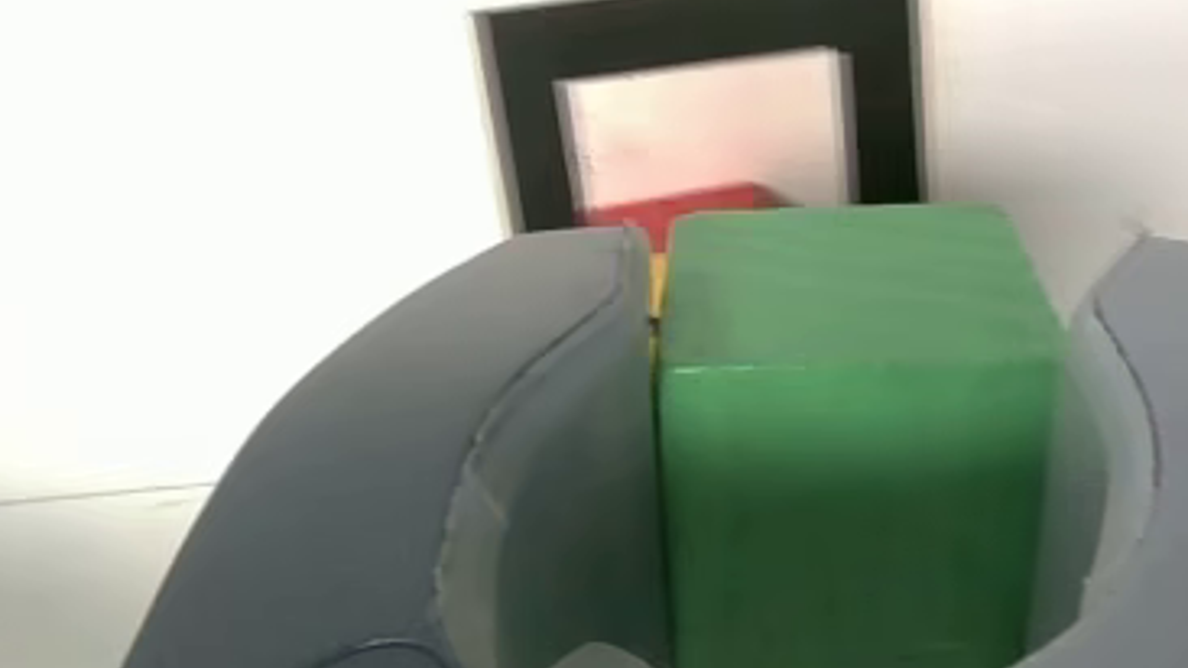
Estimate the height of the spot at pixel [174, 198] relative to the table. Its height is 0 mm.
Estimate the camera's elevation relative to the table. The camera is at 286 mm.
